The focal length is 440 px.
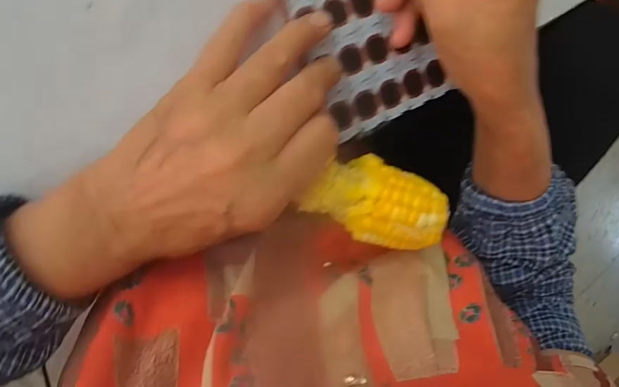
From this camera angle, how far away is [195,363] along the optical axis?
202 mm

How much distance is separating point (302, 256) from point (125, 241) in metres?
0.113

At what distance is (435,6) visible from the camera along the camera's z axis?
201mm

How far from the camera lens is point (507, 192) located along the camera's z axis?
0.270 metres

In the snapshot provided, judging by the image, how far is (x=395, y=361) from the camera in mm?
216

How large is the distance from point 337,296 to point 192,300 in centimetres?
8.0

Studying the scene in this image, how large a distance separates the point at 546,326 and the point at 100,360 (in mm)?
300

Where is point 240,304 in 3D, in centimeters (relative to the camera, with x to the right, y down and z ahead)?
(-3.5, 5.9, 22.1)

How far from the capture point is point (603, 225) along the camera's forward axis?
1.686 meters

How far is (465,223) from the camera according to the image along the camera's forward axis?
1.056ft

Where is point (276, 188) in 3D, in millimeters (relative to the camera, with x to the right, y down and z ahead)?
(-14, -2, 191)

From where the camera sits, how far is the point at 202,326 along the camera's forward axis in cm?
22.1

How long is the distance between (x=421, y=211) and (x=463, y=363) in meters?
0.088

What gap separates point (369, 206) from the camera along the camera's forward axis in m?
0.218

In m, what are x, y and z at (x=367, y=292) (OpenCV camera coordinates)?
(0.033, 0.058, 0.247)

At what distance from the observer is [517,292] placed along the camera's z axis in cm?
31.0
